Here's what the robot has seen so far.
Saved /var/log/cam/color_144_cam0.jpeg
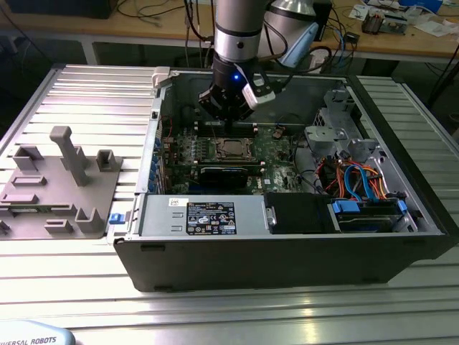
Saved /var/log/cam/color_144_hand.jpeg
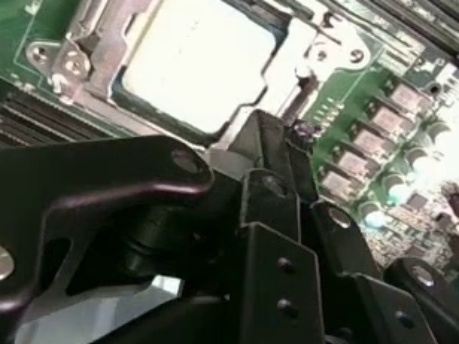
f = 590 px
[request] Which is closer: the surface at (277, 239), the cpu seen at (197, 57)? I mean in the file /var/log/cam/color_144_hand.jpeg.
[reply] the surface at (277, 239)
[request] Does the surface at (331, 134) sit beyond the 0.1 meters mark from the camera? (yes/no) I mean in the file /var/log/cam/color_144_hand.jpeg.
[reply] yes
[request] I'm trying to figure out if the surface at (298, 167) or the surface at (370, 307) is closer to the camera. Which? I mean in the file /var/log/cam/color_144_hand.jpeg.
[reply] the surface at (370, 307)
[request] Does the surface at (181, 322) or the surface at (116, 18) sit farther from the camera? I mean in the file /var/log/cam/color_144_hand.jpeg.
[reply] the surface at (116, 18)
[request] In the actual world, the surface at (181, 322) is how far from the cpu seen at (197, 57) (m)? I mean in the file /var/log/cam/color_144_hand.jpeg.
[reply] 0.129 meters
